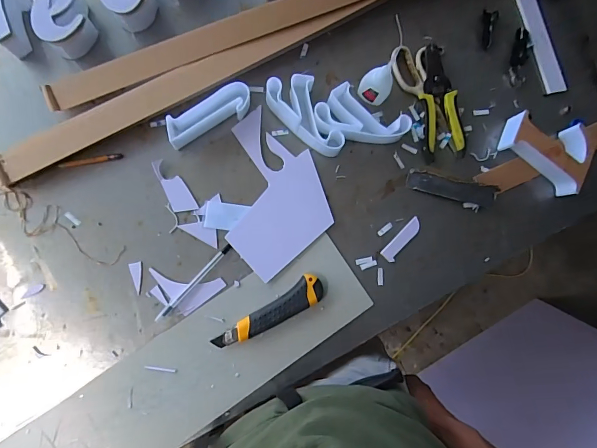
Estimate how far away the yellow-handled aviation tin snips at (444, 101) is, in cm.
59.4
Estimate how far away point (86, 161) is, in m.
0.551
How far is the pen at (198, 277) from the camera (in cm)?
54.3
